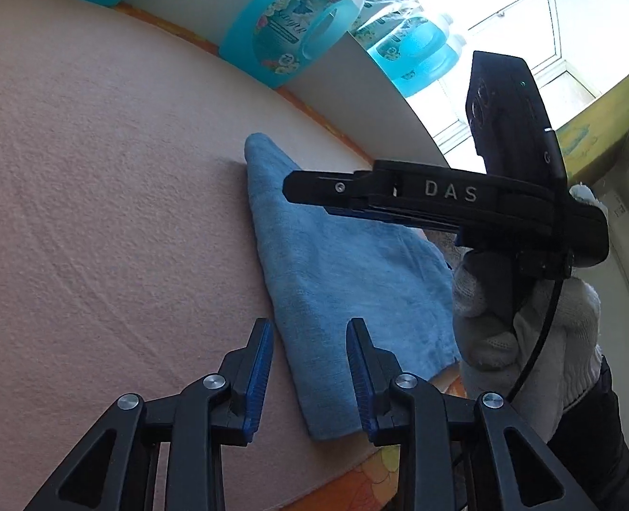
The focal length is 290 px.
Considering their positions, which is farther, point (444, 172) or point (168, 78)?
point (168, 78)

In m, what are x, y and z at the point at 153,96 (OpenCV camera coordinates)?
(-0.128, -0.127, 0.182)

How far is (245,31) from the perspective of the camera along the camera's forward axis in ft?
1.094

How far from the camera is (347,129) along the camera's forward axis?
0.656 metres

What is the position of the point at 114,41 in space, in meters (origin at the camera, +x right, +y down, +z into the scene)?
(-0.191, -0.205, 0.172)

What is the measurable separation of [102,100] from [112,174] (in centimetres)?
7.4

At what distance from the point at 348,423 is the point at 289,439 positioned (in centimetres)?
3.9

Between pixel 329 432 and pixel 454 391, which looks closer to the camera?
pixel 329 432

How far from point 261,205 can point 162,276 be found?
0.323 ft

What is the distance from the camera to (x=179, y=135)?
18.5 cm

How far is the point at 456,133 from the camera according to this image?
1.611 metres

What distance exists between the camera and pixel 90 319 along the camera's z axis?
3.46 inches

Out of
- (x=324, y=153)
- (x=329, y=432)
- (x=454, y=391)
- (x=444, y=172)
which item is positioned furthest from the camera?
(x=324, y=153)

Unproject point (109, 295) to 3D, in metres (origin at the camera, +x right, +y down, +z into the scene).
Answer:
(-0.086, 0.017, 0.099)

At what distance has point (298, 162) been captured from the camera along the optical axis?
0.331 meters

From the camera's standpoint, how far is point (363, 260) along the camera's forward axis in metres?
0.305

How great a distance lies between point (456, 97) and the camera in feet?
4.431

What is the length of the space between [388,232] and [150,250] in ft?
1.077

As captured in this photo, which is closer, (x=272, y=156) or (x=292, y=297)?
(x=292, y=297)

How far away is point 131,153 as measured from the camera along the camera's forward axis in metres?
0.143

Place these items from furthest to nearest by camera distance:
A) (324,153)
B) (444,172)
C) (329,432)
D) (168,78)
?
(324,153)
(168,78)
(329,432)
(444,172)

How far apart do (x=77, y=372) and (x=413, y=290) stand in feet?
1.192

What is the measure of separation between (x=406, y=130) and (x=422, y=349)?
617 mm
